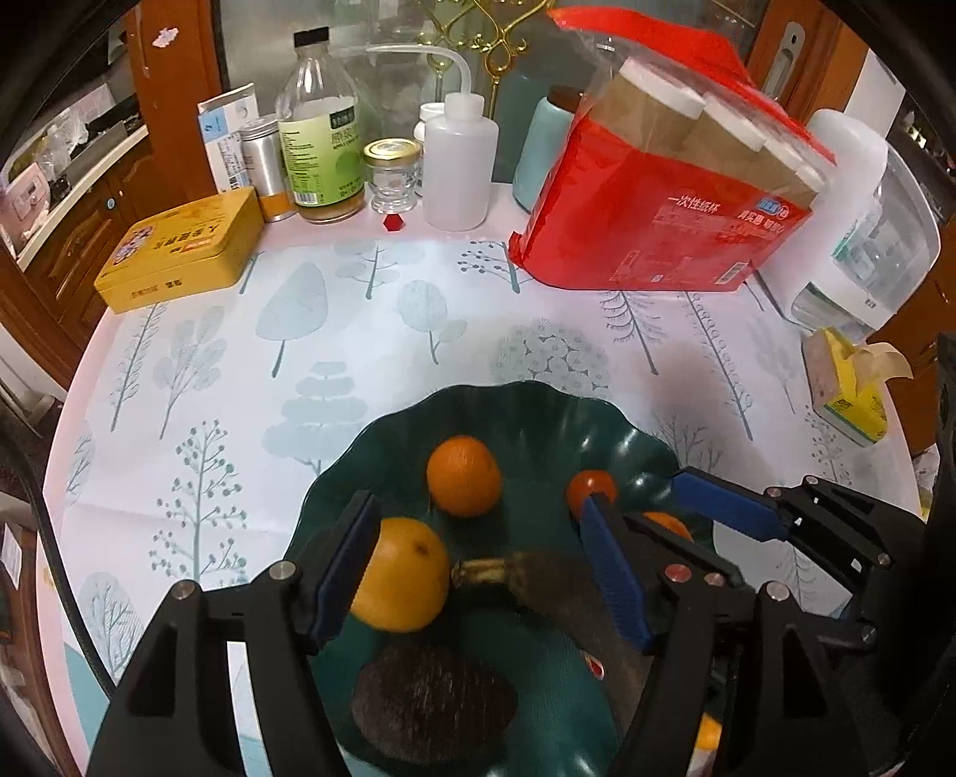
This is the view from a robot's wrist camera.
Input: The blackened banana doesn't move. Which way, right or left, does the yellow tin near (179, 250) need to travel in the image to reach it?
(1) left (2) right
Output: 2
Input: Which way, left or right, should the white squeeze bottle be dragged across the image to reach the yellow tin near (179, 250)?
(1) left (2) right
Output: 1
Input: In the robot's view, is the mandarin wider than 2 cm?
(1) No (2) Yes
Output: 2
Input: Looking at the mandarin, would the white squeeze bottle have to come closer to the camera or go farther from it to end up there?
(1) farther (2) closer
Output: 2
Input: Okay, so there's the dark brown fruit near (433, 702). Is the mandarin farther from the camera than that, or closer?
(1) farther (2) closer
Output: 1
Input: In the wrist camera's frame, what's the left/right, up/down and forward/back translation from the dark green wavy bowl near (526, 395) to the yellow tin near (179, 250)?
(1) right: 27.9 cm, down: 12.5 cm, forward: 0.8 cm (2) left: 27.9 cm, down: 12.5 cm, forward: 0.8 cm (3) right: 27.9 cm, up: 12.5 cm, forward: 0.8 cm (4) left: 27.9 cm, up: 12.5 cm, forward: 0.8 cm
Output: 4
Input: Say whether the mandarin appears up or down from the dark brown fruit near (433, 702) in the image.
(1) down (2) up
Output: 2
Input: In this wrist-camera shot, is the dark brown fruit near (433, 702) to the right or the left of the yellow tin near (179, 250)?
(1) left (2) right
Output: 2
